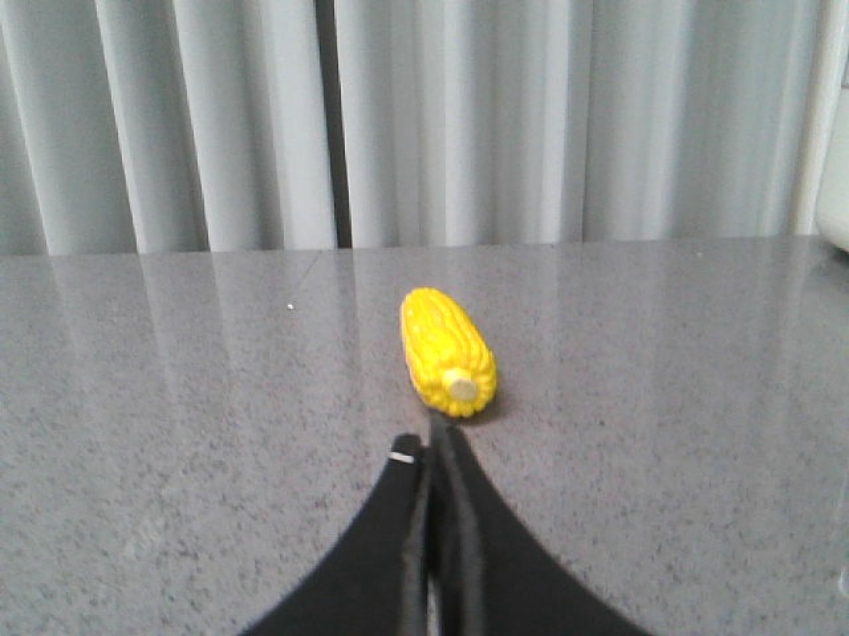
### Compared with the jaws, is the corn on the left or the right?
right

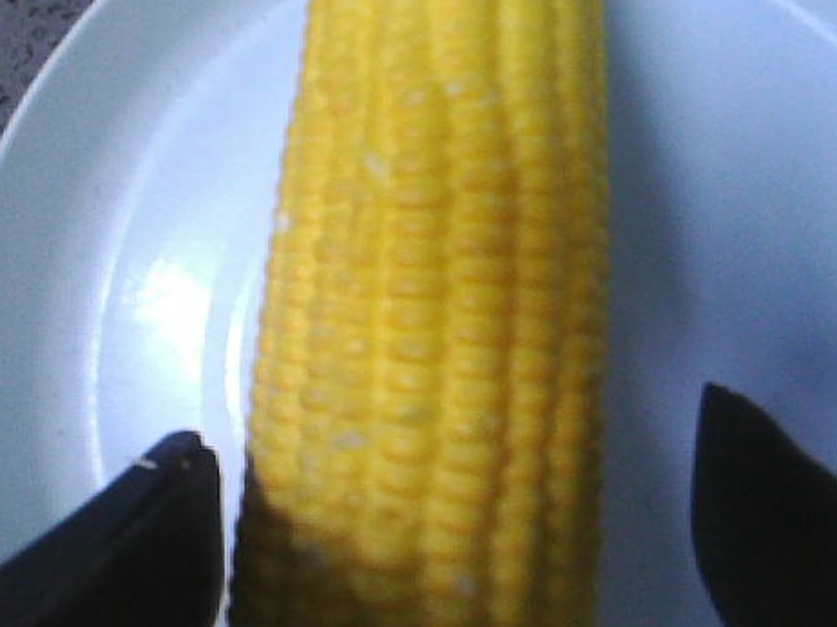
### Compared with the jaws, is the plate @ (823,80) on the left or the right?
right

